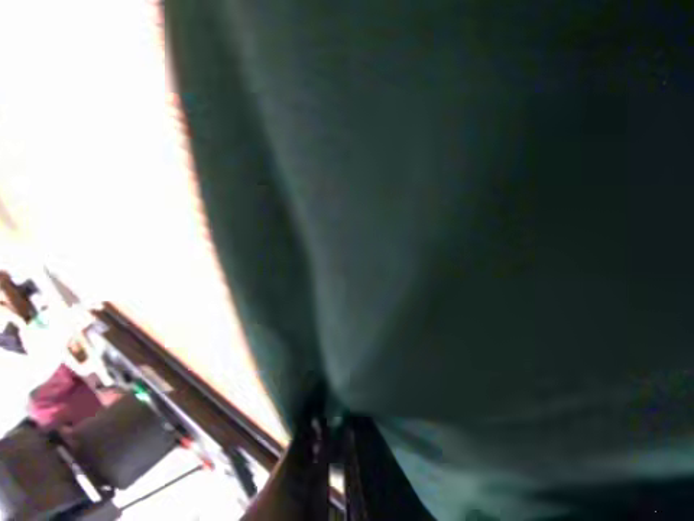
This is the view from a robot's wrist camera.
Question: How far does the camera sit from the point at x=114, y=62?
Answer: About 0.176 metres

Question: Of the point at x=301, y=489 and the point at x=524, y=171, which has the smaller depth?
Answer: The point at x=301, y=489

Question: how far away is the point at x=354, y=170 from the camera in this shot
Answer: About 0.120 metres

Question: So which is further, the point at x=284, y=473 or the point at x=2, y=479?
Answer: The point at x=2, y=479

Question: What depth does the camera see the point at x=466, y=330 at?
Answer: About 0.124 metres

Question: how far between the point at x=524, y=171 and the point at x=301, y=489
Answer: About 0.069 metres

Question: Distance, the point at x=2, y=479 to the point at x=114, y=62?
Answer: About 0.273 metres

